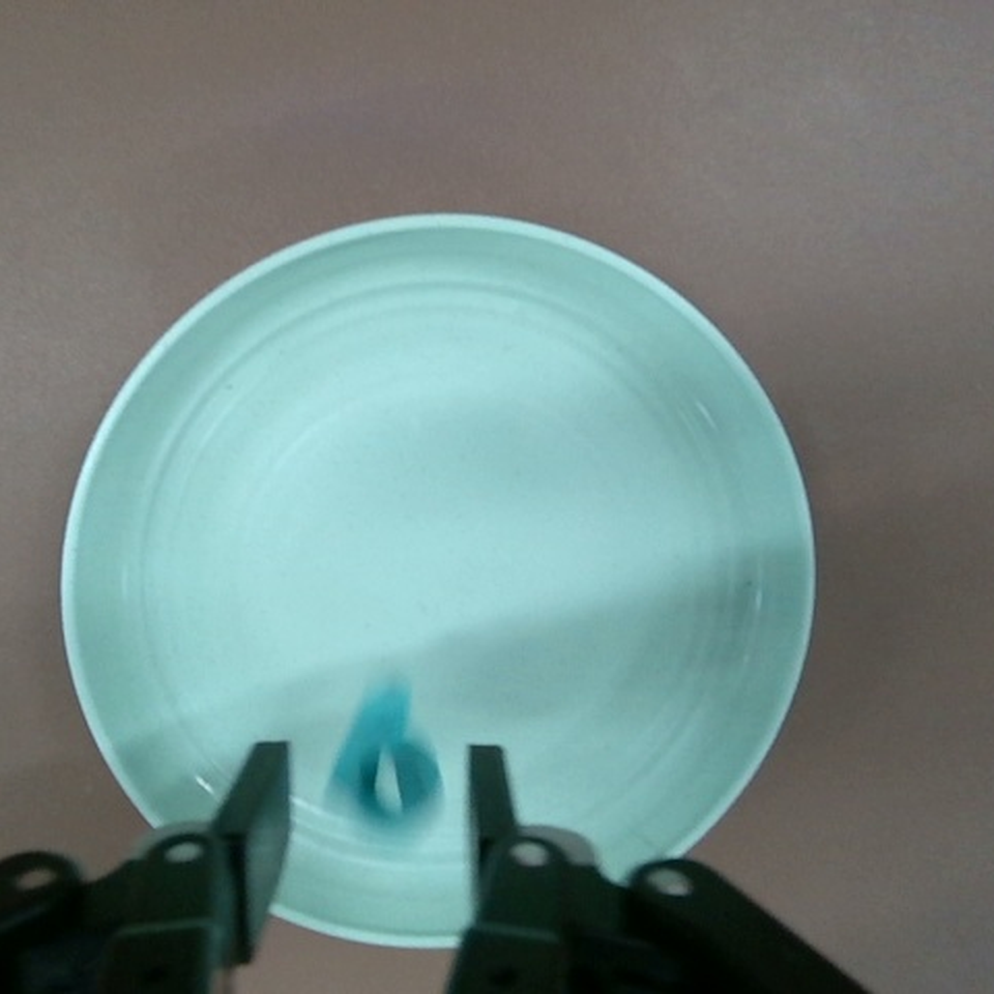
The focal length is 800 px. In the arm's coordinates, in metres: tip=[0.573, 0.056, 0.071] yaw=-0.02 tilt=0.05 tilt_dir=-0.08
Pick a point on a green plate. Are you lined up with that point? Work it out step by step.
Green plate: at (444, 460)
Where the gripper would land: (382, 678)
Offset right in the picture: about 0.019 m
Offset up in the picture: about 0.062 m
Picture right, in the arm's axes = (cos(yaw), sin(yaw)) = (cos(-0.02), sin(-0.02)) = (1.000, -0.020)
Picture up, in the arm's axes = (-sin(yaw), cos(yaw)) = (0.020, 1.000)
Move = offset right * picture right + offset up * picture up = 0.019 * (1.000, -0.020) + 0.062 * (0.020, 1.000) = (0.020, 0.062) m
Target = tip + move = (0.573, 0.056) + (0.020, 0.062) = (0.593, 0.118) m
Distance to move = sqrt(0.020^2 + 0.062^2) = 0.065 m
Lined up (within 0.02 m)? 0.065 >= 0.02, so no
